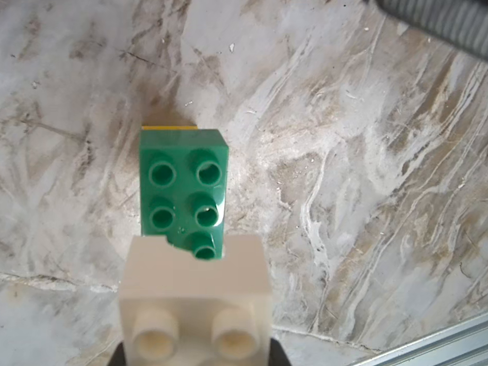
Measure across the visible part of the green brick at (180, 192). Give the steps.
True span ≈ 3.1 cm
Edge pixels: (140, 192), (224, 194)
Span in the image = √((224 − 140)² + (194 − 192)²) = 84 px
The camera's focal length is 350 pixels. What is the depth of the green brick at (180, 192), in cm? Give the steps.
Depth = focal length × true span / span in the image = 350 × 3.1 / 84 = 12.9 cm
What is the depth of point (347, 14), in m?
0.19
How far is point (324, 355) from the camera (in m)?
0.28
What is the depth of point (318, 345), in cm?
28.0
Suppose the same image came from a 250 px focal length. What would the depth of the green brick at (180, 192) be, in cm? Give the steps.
Depth = focal length × true span / span in the image = 250 × 3.1 / 84 = 9.2 cm
